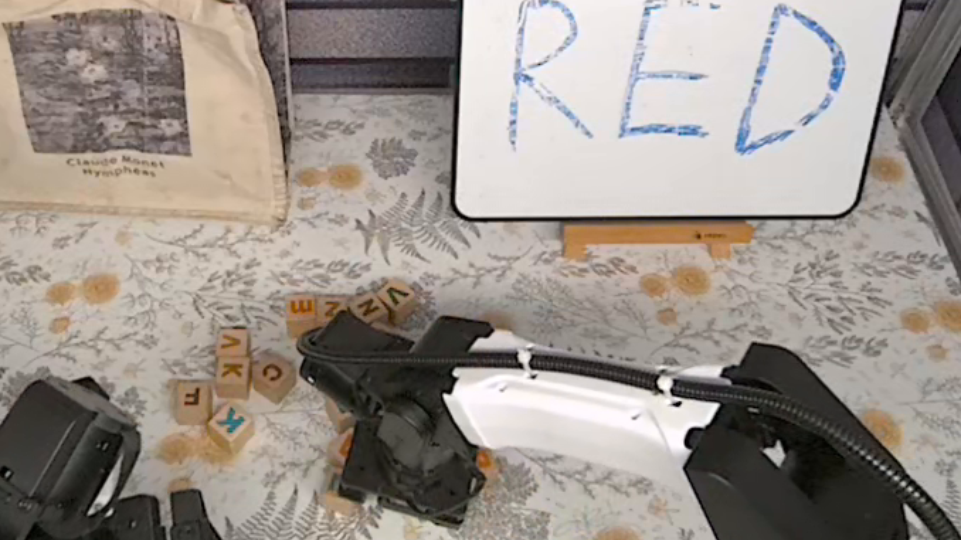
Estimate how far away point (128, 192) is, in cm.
111.5
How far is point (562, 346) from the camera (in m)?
1.020
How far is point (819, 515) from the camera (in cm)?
51.4
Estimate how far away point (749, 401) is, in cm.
55.8
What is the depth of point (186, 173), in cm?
108.8
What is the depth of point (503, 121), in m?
1.008
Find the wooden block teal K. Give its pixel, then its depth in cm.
(228, 427), 93.2 cm
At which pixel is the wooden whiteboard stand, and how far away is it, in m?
(577, 238), 1.068 m
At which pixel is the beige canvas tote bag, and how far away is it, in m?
(125, 84), 1.022 m
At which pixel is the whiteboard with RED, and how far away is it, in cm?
(604, 74), 98.3 cm
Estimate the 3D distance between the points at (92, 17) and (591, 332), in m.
0.577
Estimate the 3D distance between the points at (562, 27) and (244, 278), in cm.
41.1
